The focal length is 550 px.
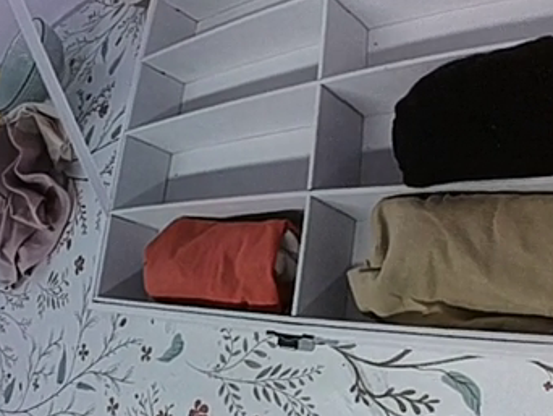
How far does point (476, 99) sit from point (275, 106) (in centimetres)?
12.9

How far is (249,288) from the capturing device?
0.27 meters

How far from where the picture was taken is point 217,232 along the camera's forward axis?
0.29 meters

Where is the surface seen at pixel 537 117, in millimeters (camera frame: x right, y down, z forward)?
(96, -34, 186)

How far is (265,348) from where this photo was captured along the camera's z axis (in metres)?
0.31

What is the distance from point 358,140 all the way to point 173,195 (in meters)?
0.15

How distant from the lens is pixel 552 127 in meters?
0.18

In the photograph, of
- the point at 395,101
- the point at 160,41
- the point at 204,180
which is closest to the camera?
the point at 395,101

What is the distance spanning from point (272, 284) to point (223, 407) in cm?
10.2

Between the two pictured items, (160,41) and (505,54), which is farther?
(160,41)

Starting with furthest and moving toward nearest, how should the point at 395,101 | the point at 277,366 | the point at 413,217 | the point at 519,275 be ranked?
the point at 277,366, the point at 395,101, the point at 413,217, the point at 519,275

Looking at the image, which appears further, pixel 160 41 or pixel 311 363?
pixel 160 41

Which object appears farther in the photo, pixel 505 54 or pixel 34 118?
pixel 34 118

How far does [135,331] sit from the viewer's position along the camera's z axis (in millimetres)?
383

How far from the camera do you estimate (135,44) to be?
1.635 feet

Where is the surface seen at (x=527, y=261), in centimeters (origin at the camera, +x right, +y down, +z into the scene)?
(9.0, 1.7, 18.4)

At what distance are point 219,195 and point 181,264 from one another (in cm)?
7.4

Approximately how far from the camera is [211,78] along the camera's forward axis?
15.59 inches

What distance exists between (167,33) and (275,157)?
0.15 meters

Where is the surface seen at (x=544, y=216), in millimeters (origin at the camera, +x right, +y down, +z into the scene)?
(98, 1, 187)

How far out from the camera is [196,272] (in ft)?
0.95

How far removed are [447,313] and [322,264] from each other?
70 mm

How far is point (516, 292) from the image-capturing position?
18.4 cm
